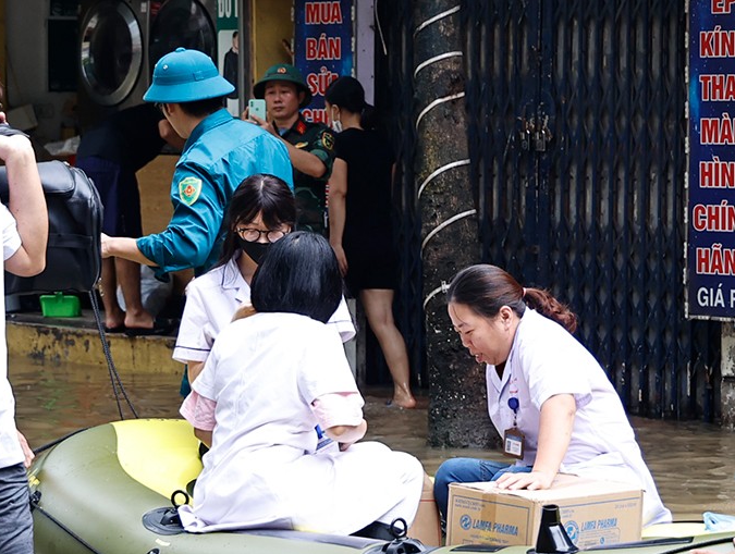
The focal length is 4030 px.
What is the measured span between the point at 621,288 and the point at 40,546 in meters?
7.76

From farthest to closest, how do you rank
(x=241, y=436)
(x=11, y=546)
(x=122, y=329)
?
(x=122, y=329)
(x=241, y=436)
(x=11, y=546)

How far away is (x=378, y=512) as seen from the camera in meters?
11.6

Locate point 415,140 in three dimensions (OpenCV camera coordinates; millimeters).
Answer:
(264, -749, 22158)

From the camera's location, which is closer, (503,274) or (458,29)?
(503,274)

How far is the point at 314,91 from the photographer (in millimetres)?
22730

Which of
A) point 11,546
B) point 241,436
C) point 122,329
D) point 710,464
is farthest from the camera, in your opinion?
point 122,329

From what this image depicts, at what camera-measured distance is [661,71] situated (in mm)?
19898

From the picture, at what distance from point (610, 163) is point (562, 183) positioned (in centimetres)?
48

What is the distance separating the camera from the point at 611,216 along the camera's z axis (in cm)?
2042

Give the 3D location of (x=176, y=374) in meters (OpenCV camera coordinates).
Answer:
(-1.08, 0.56, 22.96)

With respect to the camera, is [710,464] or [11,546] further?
[710,464]

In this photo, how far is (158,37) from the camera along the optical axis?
25.0m

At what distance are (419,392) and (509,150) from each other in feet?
5.26

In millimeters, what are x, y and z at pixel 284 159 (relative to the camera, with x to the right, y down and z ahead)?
(-305, -433, 14837)

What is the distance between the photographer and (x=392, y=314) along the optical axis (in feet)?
71.0

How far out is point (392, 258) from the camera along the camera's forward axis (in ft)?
69.5

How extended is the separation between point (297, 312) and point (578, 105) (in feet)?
30.5

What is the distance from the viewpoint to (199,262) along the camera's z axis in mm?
14065

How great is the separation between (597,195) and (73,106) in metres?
7.42

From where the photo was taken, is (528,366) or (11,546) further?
(528,366)

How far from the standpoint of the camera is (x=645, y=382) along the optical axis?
66.3ft

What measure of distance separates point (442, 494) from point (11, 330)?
13804 millimetres
